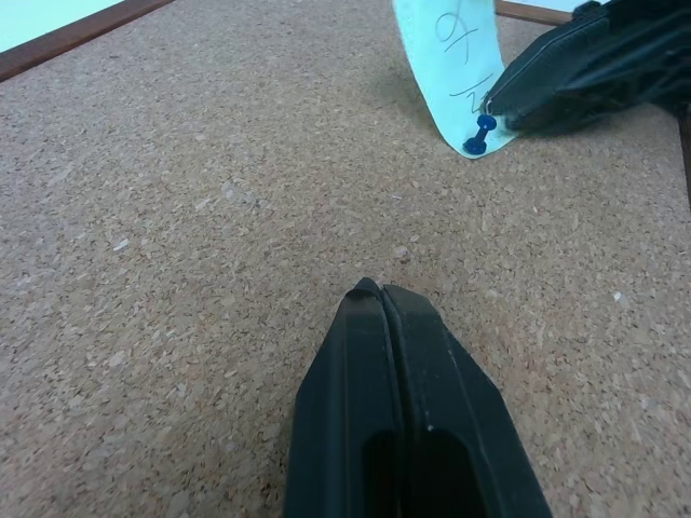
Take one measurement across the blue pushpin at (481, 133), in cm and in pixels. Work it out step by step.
Real size ≈ 1.5 cm
Endpoints: (471, 153), (490, 116)
Apparent size = √((490 - 471)² + (153 - 116)²) = 42 px
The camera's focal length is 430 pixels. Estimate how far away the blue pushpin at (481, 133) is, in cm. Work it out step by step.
Distance from the camera = focal length × real size / apparent size = 430 × 1.5 / 42 = 15.4 cm
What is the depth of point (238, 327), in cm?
10.3
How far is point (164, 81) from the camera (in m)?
0.177
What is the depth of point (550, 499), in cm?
8.2
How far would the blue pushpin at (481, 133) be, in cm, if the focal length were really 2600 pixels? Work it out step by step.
Distance from the camera = focal length × real size / apparent size = 2600 × 1.5 / 42 = 92.9 cm
